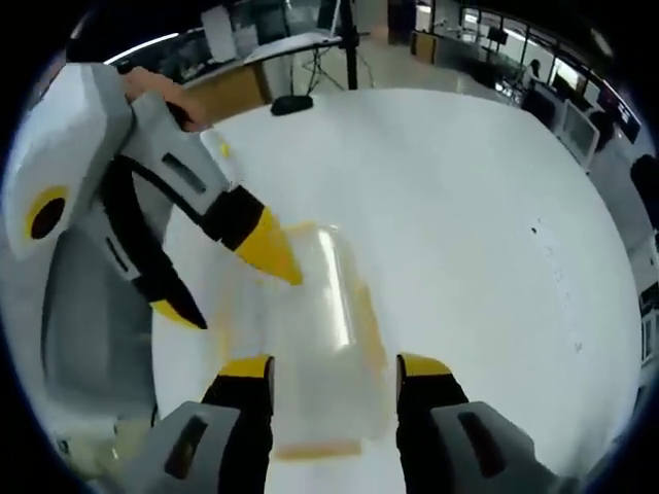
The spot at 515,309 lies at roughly 7.5 inches from the camera.
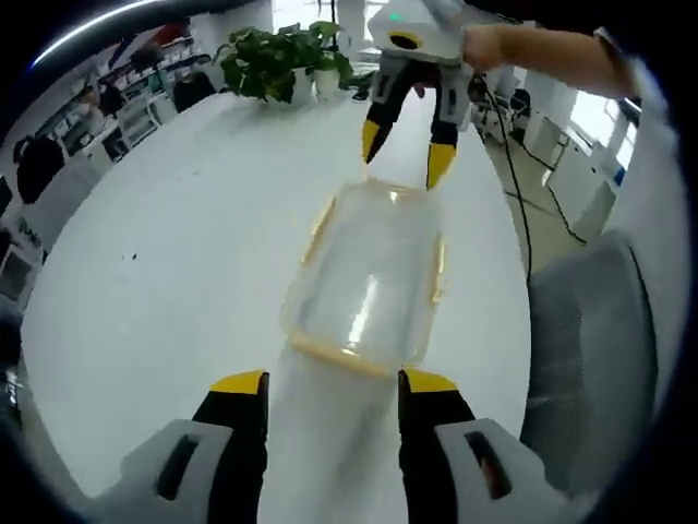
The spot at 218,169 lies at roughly 14.7 inches from the camera.
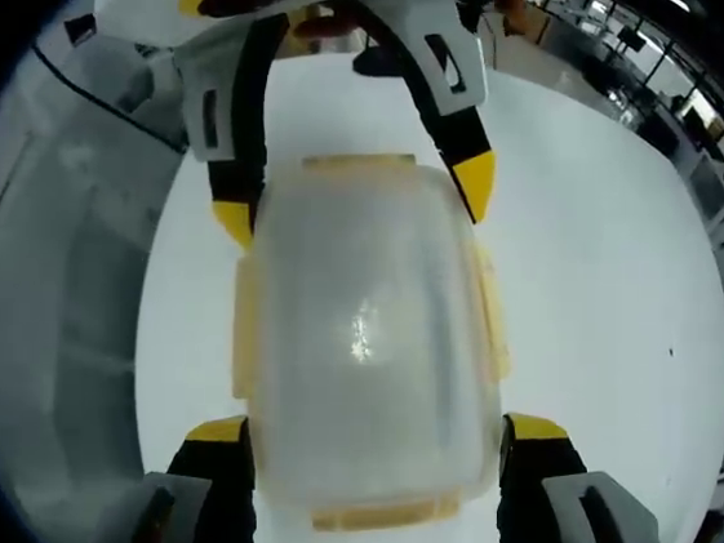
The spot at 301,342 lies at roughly 4.8 inches from the camera.
